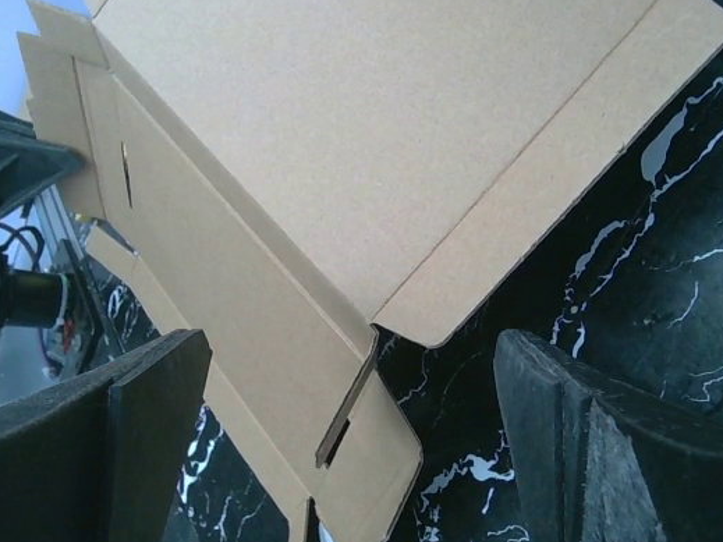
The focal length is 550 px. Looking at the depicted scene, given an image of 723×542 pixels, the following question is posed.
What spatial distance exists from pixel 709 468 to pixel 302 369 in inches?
7.57

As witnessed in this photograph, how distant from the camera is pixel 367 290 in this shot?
0.529ft

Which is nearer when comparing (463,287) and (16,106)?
(463,287)

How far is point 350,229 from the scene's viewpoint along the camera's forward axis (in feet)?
0.548

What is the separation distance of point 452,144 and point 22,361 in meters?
0.792

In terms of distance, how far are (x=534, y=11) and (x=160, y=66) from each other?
5.93 inches

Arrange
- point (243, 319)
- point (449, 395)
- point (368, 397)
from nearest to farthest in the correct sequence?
point (368, 397)
point (449, 395)
point (243, 319)

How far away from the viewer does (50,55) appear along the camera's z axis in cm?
28.6

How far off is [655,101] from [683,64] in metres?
0.010

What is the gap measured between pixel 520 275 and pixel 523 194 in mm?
89

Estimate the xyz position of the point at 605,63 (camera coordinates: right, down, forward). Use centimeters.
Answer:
(6.1, -5.2, 13.5)

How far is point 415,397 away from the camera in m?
0.252

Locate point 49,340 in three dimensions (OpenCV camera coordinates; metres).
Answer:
(-0.377, 0.084, 0.667)

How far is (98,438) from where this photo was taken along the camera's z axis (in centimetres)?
9.3

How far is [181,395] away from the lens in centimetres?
13.5

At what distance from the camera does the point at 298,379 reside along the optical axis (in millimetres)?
246

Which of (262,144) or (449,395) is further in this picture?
(449,395)

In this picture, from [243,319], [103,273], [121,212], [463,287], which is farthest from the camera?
[103,273]

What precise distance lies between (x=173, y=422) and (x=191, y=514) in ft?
0.955

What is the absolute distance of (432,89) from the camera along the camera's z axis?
15.4 centimetres

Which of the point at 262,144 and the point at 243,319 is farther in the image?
the point at 243,319

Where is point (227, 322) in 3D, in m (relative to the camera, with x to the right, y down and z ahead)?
(-0.070, 0.027, 0.288)

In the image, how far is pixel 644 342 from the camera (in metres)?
0.184
